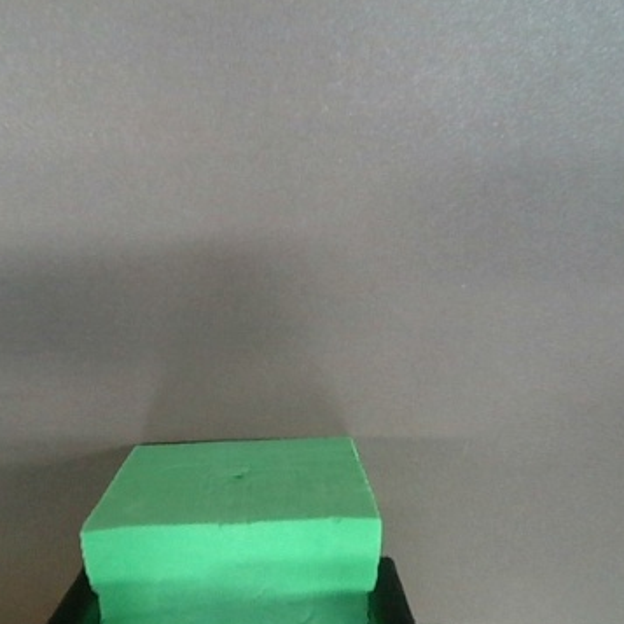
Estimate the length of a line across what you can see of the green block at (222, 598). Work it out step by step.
Actual size ≈ 5.3 cm
Edge pixels: (100, 598), (366, 598)
Size in pixels = 366 - 100 = 266 px
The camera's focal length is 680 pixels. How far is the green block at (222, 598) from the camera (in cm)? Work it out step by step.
Distance from the camera = focal length × actual size / size in pixels = 680 × 5.3 / 266 = 13.5 cm
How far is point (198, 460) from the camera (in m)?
0.172
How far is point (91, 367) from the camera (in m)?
0.187
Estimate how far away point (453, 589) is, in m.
0.202
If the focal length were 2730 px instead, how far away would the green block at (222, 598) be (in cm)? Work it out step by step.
Distance from the camera = focal length × actual size / size in pixels = 2730 × 5.3 / 266 = 54.4 cm
